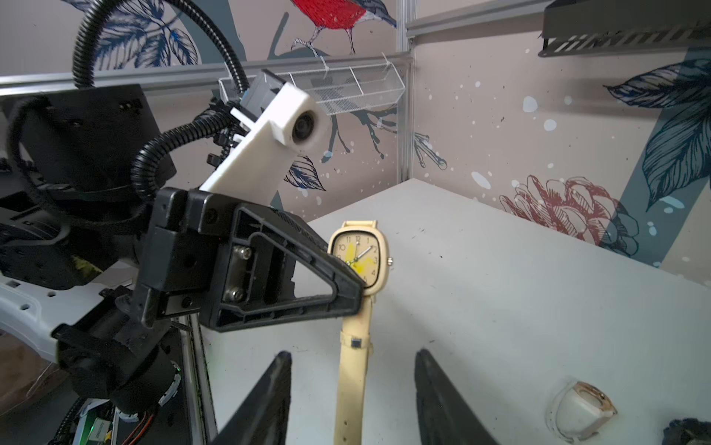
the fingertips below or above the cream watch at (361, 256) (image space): below
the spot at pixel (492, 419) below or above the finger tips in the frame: below
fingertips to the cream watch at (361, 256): 5 centimeters
